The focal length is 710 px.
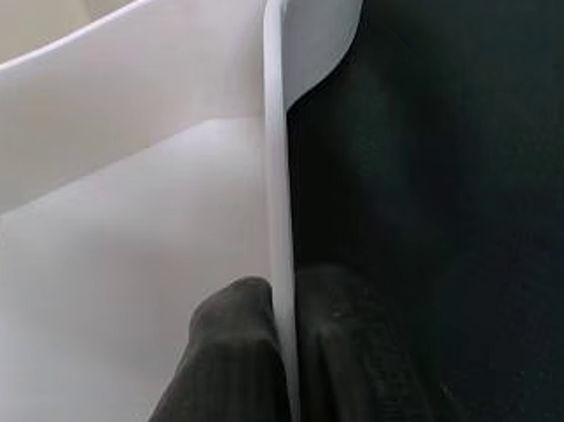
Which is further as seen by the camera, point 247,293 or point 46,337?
point 46,337

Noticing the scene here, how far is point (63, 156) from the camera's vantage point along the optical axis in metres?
0.14

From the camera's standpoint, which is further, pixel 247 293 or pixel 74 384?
pixel 74 384

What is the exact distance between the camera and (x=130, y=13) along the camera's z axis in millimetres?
108

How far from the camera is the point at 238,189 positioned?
143 millimetres

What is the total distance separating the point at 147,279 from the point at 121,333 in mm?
12

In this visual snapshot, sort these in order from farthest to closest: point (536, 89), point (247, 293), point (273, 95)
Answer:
1. point (536, 89)
2. point (273, 95)
3. point (247, 293)

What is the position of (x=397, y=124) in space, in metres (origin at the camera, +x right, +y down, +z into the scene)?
(0.022, -0.016, 0.140)

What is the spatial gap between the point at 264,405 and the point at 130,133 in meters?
0.09

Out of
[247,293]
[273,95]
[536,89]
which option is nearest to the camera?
[247,293]

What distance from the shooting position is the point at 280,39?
115 millimetres

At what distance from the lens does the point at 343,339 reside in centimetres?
7.0

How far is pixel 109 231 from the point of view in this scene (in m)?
0.14

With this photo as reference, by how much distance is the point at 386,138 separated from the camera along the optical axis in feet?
0.45

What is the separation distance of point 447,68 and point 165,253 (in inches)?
2.64

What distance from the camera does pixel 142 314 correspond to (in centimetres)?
13.1

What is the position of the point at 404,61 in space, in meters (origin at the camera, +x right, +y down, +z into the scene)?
(0.024, -0.030, 0.147)

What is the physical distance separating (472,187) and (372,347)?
0.07 meters

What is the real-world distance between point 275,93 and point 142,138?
0.04 meters

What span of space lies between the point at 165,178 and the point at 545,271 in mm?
74

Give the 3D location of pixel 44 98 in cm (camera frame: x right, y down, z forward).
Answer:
(-4.2, -2.0, 12.3)

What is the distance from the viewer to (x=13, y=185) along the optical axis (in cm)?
13.8
